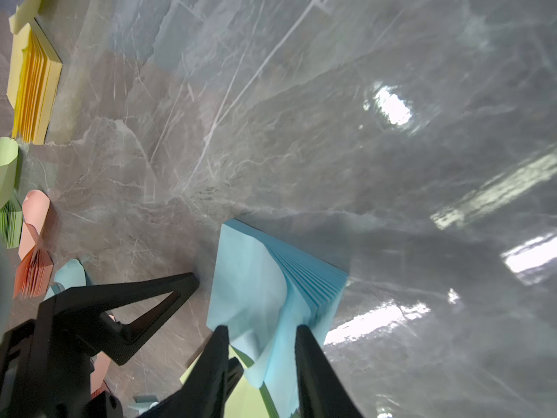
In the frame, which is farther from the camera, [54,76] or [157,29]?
[54,76]

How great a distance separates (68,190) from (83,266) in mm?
85

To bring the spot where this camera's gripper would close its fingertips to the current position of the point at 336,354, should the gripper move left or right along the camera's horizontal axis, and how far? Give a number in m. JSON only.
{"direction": "right", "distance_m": 0.039}

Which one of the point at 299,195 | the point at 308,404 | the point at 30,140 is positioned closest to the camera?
the point at 308,404

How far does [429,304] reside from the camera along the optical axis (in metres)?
0.11

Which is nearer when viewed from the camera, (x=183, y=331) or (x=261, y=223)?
(x=261, y=223)

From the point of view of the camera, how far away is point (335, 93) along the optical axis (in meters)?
0.11

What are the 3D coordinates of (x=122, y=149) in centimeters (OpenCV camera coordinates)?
(-13.4, -4.8, 19.0)

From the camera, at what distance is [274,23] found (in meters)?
0.12

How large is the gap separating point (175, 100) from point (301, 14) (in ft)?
0.31

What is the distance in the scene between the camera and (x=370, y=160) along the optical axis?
11.2 centimetres

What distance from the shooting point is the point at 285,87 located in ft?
0.40

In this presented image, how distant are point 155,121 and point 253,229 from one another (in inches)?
4.23

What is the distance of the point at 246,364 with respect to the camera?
0.16 metres

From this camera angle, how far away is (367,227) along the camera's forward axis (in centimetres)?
11.8

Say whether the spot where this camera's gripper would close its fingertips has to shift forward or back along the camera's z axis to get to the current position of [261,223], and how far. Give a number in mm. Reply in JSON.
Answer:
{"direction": "forward", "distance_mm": 48}

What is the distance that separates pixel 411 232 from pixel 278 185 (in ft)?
0.23

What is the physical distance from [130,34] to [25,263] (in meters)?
0.32

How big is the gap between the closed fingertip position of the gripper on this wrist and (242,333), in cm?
6.3

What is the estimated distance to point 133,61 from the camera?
16.6 centimetres

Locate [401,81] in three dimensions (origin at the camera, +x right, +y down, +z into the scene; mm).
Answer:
(51, -50, 101)

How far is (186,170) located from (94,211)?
0.467 ft

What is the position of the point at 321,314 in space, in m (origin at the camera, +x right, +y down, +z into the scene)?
(0.020, 0.045, 0.111)

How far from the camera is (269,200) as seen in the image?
13.9 cm

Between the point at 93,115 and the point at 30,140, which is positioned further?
the point at 30,140

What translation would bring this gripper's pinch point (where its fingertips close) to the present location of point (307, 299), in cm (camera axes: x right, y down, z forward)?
(1.9, -1.1, 1.2)

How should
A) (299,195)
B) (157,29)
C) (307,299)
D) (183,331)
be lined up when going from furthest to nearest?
(183,331) → (157,29) → (299,195) → (307,299)
